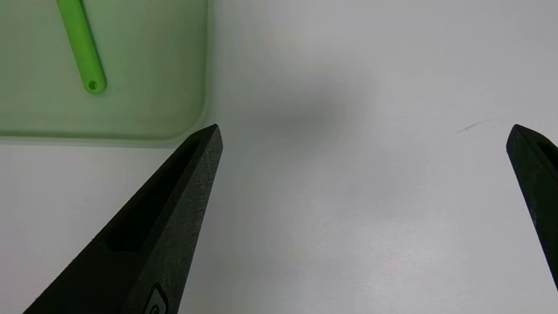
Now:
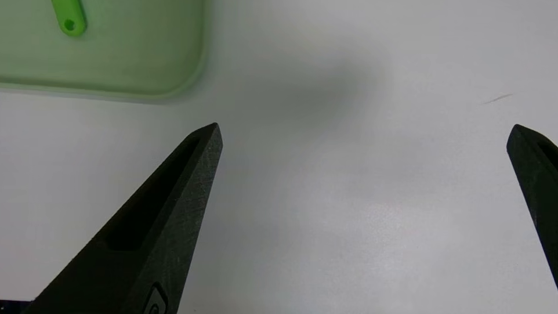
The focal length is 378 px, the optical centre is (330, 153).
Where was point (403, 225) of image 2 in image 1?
[393, 246]
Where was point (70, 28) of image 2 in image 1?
[93, 88]
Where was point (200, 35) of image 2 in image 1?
[204, 86]
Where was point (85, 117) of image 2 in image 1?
[104, 162]
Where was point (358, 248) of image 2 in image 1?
[353, 270]
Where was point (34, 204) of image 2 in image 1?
[58, 243]
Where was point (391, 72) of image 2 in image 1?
[372, 108]
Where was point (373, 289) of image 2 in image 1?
[369, 308]
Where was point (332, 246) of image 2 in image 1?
[328, 269]
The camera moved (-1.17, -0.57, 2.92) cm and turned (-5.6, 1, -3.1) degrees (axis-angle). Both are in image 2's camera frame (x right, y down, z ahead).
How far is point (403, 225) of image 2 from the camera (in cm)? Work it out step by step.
In image 1: (393, 246)
Lens distortion: small
Without the rotation = (393, 246) rotated by (5.6, -1, 3.1) degrees = (381, 210)
Shift in x = 381 − 403 = -22 px
Pixels from centre = 381 − 330 = 51 px
Depth = (focal length × move right − pixels from centre × move ahead) / shift = (378 × (-1.17) − 51 × 2.92) / (-22) = (-442.26 − 148.92) / (-22) = -591.18 / (-22) = 26.9 cm
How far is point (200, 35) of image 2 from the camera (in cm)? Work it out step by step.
In image 1: (204, 86)
Lens distortion: small
Without the rotation = (204, 86) rotated by (5.6, -1, 3.1) degrees = (199, 39)
Shift in y = 39 − 35 = 4 px, too small to triangulate
Estimated depth ≈ 24.4 cm
